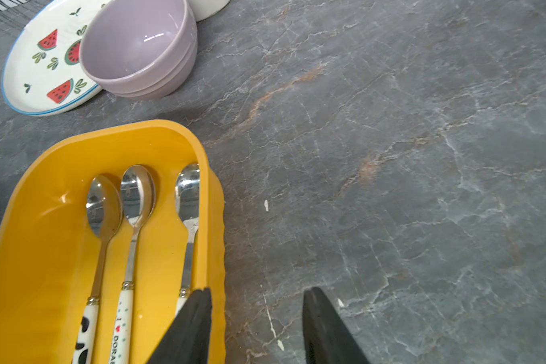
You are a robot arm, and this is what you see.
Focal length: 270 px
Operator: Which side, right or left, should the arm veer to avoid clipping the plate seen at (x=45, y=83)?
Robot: right
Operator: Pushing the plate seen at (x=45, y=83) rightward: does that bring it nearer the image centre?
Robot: yes
